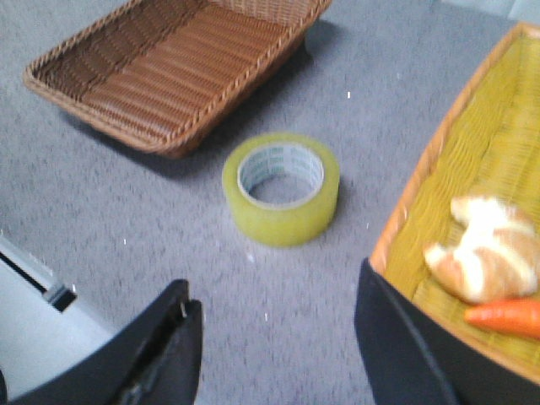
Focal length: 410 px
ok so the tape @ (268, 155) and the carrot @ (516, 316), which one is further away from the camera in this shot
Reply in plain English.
It would be the tape.

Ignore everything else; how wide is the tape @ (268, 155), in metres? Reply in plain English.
Approximately 0.105 m.

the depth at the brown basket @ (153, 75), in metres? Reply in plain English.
Depth: 0.550 m.

